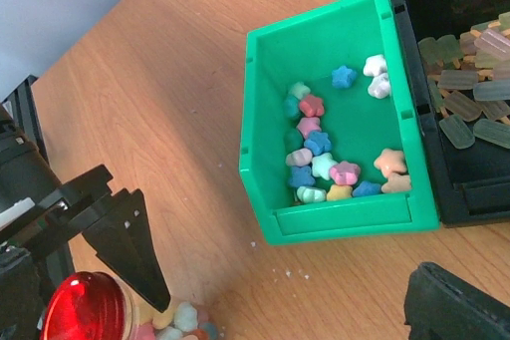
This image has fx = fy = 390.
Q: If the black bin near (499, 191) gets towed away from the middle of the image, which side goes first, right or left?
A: right
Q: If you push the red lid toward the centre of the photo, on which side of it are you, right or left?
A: left
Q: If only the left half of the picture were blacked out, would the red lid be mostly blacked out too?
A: yes
